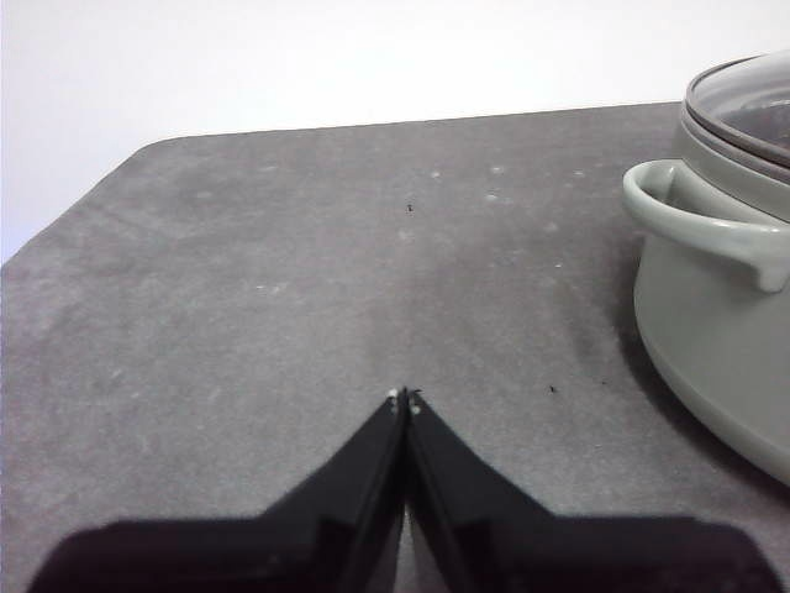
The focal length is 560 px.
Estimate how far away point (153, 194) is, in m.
0.586
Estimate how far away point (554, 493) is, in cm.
24.7
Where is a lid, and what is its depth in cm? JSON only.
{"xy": [738, 99], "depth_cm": 29.0}
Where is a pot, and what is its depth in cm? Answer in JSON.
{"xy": [711, 290], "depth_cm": 22.1}
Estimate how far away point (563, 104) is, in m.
0.743
